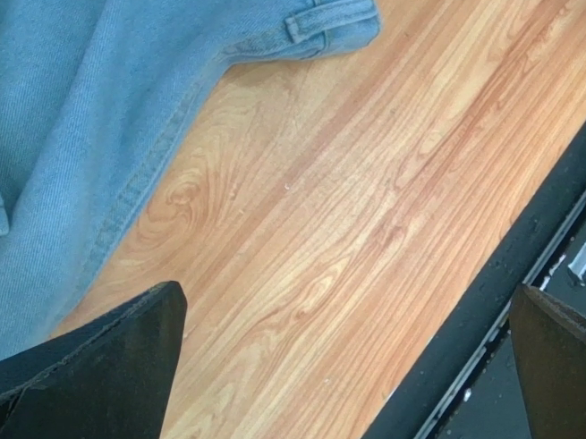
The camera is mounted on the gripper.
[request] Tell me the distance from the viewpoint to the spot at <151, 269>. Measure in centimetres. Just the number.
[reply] 31.7
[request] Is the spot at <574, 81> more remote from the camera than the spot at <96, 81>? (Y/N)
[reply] Y
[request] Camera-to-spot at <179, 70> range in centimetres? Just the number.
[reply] 28.5
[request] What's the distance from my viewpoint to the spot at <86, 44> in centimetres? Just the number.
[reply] 29.0
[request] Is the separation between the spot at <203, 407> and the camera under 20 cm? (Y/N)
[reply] N
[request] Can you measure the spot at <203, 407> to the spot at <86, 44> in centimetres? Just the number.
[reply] 19.6
